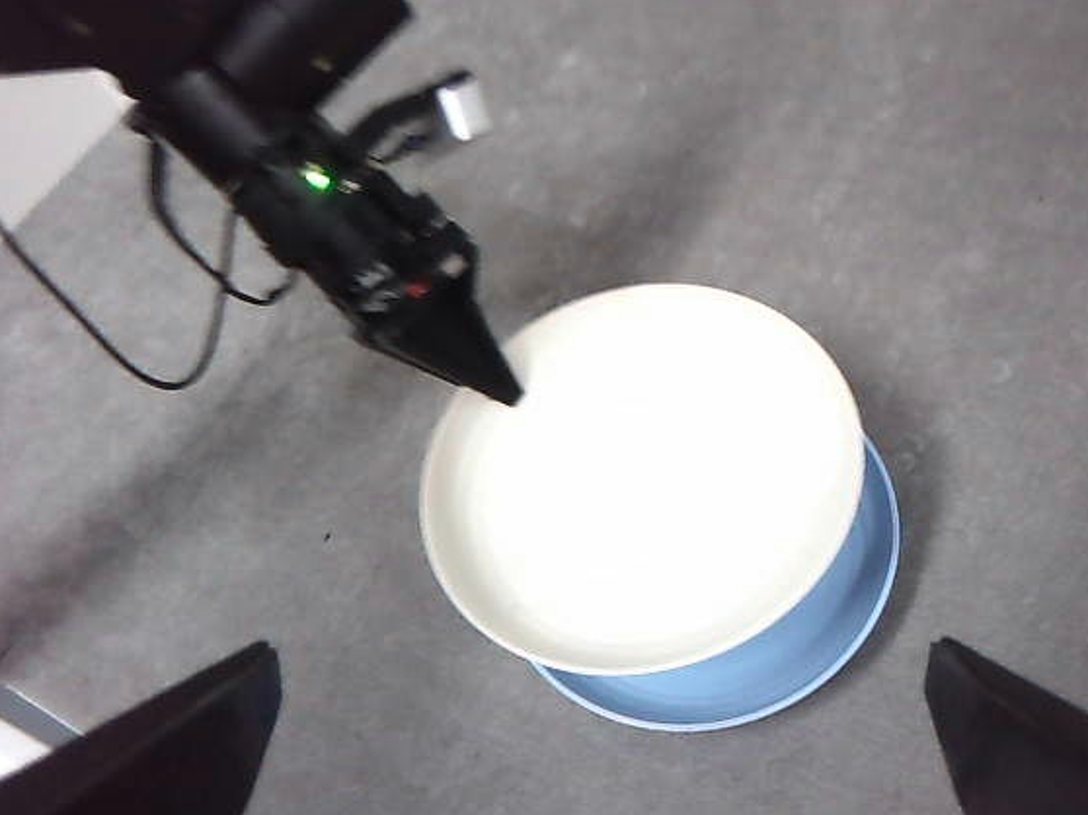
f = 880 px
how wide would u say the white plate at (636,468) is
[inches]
Something like 7.7 inches.
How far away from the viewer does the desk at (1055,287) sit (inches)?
That's 18.7 inches.
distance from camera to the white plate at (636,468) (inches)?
16.5 inches from the camera.
